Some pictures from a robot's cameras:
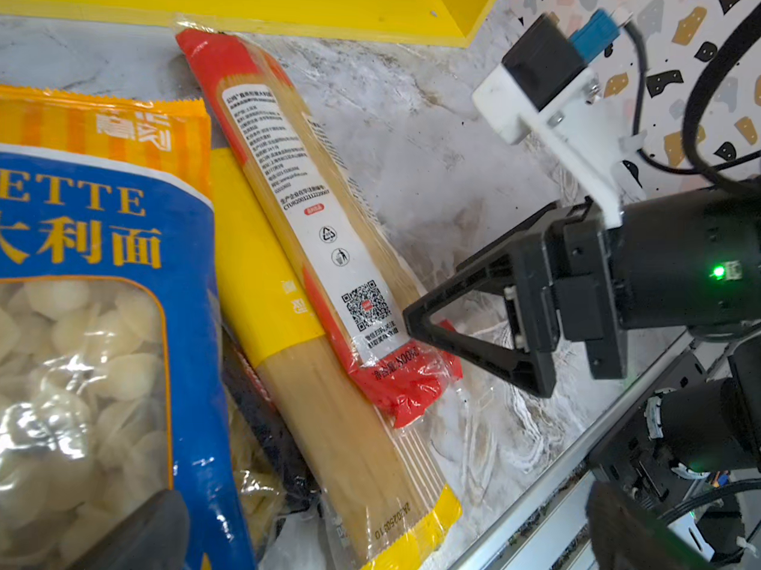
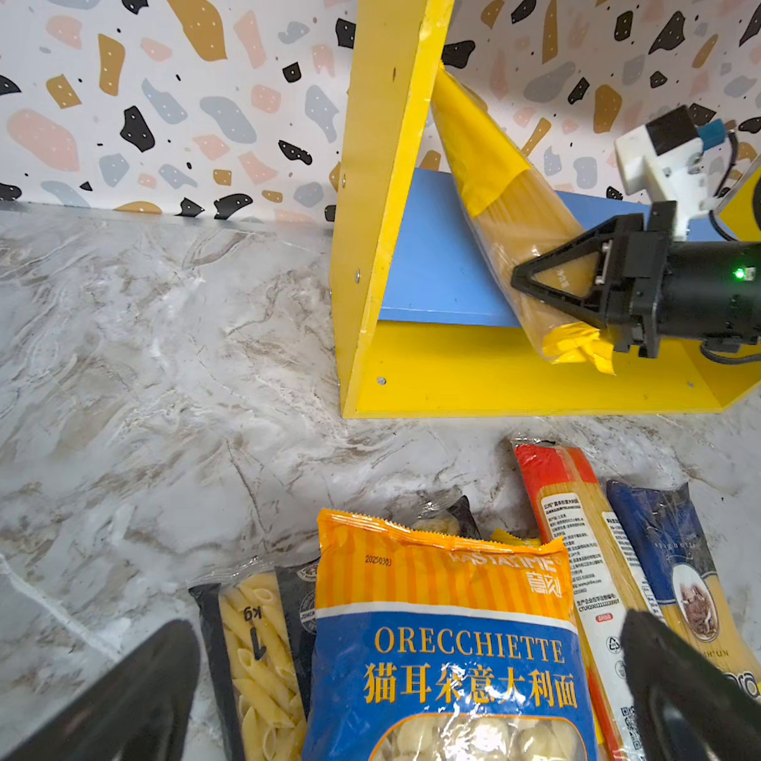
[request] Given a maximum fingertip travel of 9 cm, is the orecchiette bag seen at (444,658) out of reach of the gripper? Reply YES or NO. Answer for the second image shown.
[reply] YES
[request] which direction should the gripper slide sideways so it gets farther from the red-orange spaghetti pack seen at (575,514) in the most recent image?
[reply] left
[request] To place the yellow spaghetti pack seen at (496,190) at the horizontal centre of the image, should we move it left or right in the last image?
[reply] left
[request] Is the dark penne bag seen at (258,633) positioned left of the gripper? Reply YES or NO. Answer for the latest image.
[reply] YES
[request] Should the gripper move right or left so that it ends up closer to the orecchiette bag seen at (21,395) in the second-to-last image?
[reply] left
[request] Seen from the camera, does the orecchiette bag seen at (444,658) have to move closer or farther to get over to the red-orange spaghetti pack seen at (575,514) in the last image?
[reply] farther
